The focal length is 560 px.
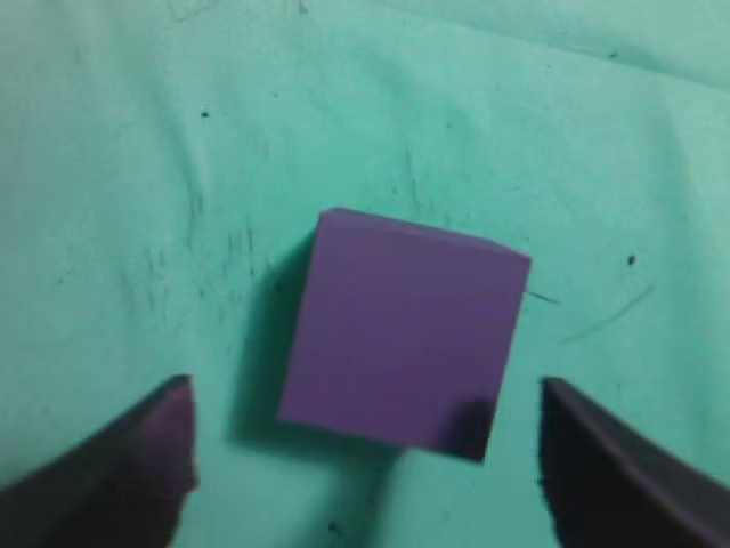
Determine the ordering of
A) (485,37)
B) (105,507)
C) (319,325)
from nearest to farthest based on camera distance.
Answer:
(105,507), (319,325), (485,37)

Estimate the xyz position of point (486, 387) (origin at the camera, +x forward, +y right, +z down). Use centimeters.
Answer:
(14.3, 3.0, 3.4)

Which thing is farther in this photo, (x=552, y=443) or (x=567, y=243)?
(x=567, y=243)

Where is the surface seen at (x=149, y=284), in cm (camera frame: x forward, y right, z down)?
(19.8, -7.7, 1.1)

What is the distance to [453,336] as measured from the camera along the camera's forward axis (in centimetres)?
14.2

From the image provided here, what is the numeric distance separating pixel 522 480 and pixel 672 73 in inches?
6.06

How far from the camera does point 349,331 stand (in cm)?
14.2

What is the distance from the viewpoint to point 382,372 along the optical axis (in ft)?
0.467

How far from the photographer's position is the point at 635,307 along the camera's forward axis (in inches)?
7.82

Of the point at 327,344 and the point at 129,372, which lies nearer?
the point at 327,344

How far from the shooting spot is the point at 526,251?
0.196 meters

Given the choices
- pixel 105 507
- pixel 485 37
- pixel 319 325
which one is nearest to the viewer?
pixel 105 507

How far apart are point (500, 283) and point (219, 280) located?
0.336 feet

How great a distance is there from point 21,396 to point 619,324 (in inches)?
8.48

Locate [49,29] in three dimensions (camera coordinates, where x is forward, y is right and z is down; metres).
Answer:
(0.191, -0.107, -0.076)

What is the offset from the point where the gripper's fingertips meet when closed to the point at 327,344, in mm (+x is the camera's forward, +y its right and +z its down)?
(21, -9, -2)

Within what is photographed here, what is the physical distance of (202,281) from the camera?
7.76 inches

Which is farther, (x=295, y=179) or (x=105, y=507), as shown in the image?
(x=295, y=179)

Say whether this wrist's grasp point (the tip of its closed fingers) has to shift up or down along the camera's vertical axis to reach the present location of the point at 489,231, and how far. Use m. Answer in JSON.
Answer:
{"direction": "up", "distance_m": 0.033}

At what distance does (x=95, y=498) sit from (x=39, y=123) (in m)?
0.162

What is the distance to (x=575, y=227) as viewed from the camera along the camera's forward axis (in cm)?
19.5

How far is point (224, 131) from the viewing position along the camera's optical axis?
192mm

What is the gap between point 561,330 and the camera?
0.654 ft

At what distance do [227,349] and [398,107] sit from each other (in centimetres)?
10.4

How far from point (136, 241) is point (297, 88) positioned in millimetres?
77

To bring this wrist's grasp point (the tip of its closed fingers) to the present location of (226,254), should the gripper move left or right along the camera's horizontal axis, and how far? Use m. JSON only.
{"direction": "left", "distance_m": 0.048}

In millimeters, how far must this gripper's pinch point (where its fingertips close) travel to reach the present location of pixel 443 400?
32
